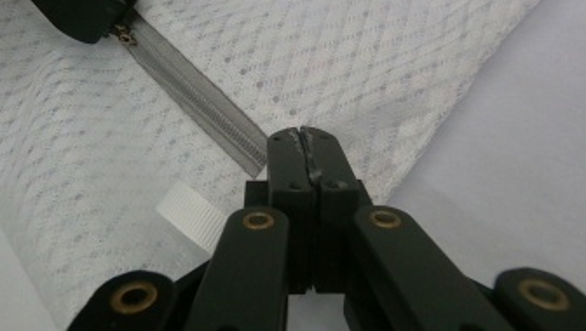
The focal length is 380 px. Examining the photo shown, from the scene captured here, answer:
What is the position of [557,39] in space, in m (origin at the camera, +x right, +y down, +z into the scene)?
(0.084, -0.041, 0.123)

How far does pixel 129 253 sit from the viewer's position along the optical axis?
106mm

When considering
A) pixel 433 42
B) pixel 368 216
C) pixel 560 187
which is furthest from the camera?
pixel 433 42

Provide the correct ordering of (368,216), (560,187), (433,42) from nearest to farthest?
(368,216) → (560,187) → (433,42)

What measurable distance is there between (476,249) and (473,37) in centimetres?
6.9

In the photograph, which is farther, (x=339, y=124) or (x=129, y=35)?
(x=129, y=35)

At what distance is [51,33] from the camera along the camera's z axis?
151 mm

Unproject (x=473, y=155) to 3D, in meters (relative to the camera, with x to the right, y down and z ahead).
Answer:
(0.052, -0.003, 0.111)

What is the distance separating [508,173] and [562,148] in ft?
0.06

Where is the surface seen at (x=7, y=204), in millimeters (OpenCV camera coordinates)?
(-97, 13, 125)

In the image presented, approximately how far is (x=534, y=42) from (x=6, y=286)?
186mm

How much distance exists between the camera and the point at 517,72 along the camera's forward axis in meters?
0.12

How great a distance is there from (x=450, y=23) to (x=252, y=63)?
6.9cm

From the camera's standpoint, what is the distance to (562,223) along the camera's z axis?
0.10 m

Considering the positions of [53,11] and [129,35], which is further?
[129,35]

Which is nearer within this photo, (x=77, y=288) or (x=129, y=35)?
(x=77, y=288)

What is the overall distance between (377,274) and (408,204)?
54 mm

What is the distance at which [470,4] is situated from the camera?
12.9 centimetres

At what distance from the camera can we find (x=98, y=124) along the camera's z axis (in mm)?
132

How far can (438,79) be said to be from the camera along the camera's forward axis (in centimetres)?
12.0

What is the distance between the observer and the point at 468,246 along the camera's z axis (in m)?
0.10

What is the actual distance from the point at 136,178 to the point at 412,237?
0.09 meters

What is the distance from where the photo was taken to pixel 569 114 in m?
0.11
